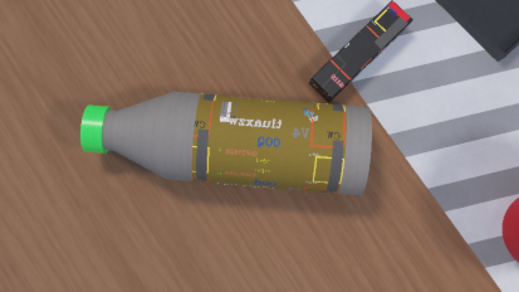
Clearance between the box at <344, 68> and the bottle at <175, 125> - 0.7 centimeters
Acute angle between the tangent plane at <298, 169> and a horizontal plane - 37°
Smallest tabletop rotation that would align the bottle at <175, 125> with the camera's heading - 87°
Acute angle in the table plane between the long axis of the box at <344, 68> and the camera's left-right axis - 44°
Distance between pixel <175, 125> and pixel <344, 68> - 12.1 centimeters
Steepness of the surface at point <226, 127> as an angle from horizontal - 9°
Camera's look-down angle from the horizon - 84°
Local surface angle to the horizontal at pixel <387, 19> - 0°
